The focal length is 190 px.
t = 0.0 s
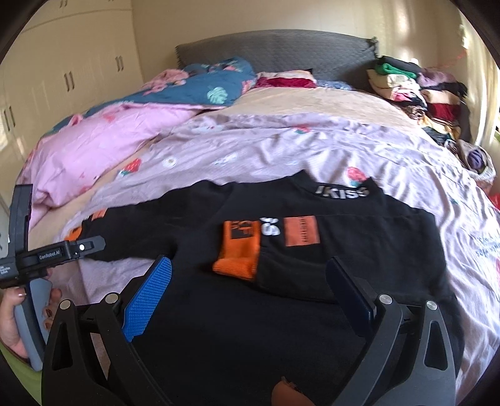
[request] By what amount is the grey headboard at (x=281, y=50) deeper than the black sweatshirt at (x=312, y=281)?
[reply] 1213 mm
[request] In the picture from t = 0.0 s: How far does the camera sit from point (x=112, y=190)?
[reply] 383 mm
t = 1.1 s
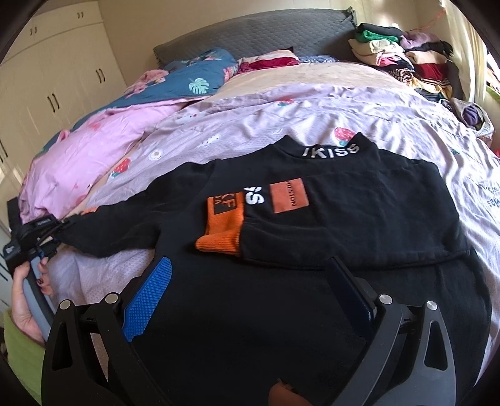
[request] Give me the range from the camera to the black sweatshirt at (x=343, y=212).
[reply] 194 mm
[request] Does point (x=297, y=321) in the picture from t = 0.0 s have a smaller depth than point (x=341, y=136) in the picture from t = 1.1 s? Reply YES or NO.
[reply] YES
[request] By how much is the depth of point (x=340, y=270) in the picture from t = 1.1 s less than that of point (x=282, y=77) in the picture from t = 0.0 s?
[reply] 1266 mm
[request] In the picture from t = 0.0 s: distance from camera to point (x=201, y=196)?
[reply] 300 mm
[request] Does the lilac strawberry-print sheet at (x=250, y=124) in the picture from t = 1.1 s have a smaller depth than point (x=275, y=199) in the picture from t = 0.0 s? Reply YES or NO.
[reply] NO
